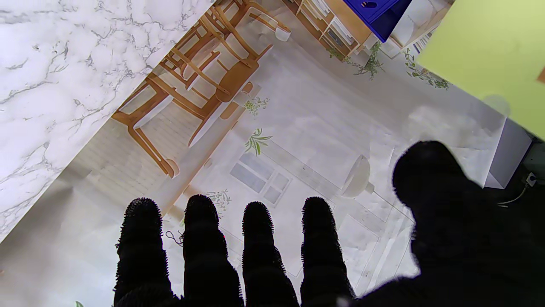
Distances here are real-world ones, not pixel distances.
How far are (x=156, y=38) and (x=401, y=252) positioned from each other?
0.807m

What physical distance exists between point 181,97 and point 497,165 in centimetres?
225.0

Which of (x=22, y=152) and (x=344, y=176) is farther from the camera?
(x=344, y=176)

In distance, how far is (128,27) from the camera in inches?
11.18

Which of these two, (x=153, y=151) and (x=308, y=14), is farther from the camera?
(x=308, y=14)

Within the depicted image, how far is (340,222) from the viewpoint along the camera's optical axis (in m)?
0.649

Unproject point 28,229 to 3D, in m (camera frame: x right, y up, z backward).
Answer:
(-0.419, -0.129, -0.401)

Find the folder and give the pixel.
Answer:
[489, 55]

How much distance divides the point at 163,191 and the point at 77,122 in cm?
26.6

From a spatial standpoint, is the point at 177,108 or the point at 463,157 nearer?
the point at 177,108

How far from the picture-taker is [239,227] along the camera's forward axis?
585mm

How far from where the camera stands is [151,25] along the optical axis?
0.325 meters

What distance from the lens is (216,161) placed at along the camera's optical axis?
1.994 ft

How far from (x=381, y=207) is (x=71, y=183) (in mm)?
768

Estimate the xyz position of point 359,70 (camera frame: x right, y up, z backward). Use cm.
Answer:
(33.1, 30.7, -82.9)

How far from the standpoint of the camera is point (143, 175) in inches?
21.39

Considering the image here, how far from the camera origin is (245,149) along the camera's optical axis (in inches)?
24.98

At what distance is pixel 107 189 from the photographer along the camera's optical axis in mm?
492
